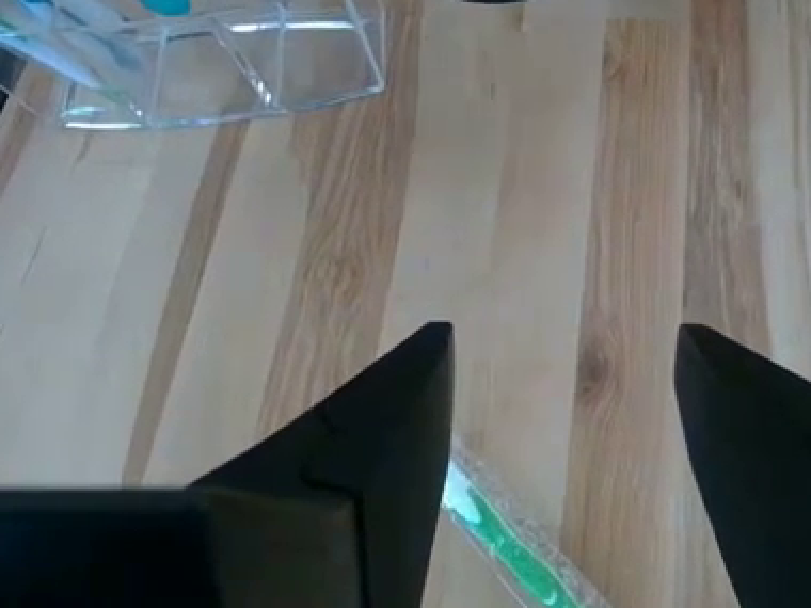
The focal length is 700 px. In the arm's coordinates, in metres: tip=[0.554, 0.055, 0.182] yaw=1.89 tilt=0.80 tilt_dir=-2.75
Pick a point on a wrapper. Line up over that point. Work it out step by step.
Wrapper: pixel (511, 540)
Going straight down, the gripper lands at: (561, 476)
Gap right in the picture ≈ -0.020 m
Gap up in the picture ≈ -0.024 m
Picture right, in the arm's axes = (cos(yaw), sin(yaw)) = (cos(1.89), sin(1.89)) = (-0.314, 0.949)
Picture up, in the arm's axes = (-sin(yaw), cos(yaw)) = (-0.949, -0.314)
Move = gap right · picture right + gap up · picture up = -0.020 · (-0.314, 0.949) + (-0.024) · (-0.949, -0.314) = (0.029, -0.011) m
New position = tip + move = (0.554, 0.055) + (0.029, -0.011) = (0.583, 0.044) m
Length of the move = √(0.029² + (-0.011)²) = 0.031 m
Already lined up (within 0.02 m)? 0.031 ≥ 0.02, so no
